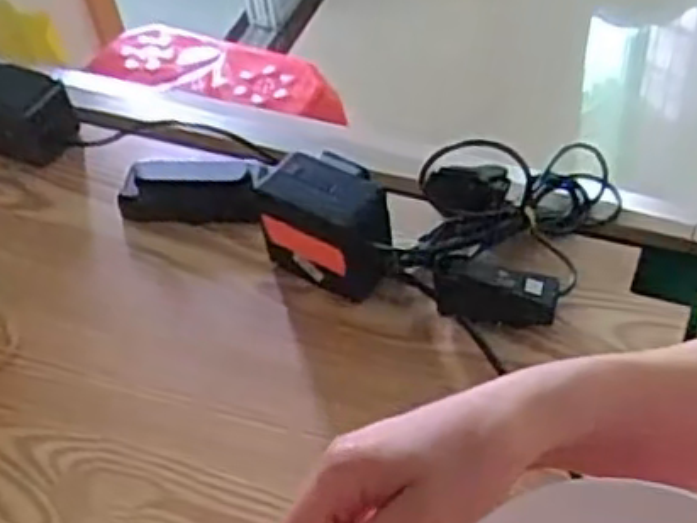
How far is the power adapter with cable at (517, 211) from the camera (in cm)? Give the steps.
Edge pixels: (417, 198), (620, 198)
Real size ≈ 13.7 cm
Size in pixels = 620 − 417 = 203 px
Focal length ≈ 960 px
Distance = focal length × real size / size in pixels = 960 × 13.7 / 203 = 64.8 cm
